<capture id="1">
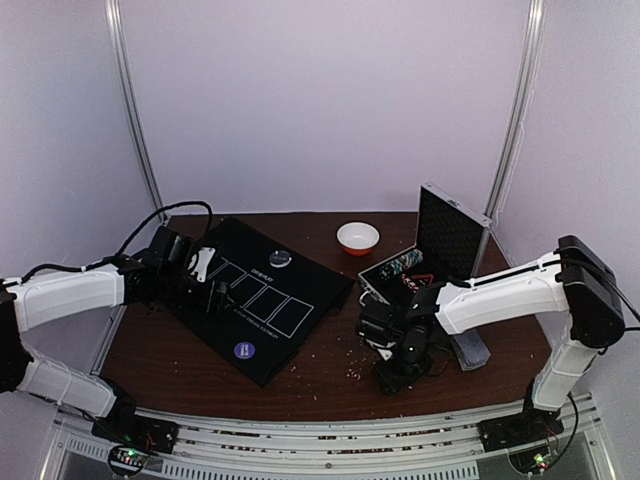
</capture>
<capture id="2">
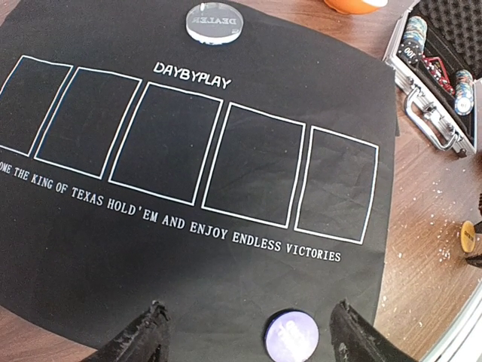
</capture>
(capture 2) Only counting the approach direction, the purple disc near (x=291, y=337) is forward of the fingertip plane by 5 centimetres.
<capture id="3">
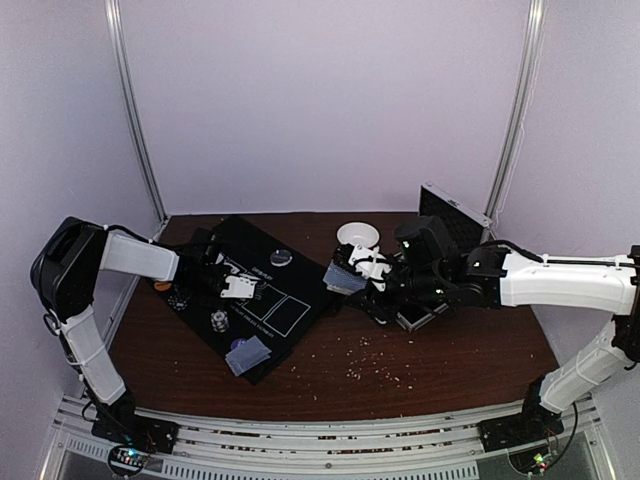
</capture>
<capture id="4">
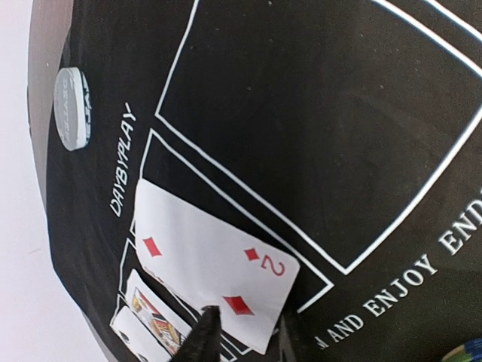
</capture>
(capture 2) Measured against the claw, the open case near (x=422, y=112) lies right.
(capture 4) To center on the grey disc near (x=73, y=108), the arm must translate left.
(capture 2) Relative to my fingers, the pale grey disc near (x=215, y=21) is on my left.
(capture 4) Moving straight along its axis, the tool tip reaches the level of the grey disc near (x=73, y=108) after 8 centimetres.
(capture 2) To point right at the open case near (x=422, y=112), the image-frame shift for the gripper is up.
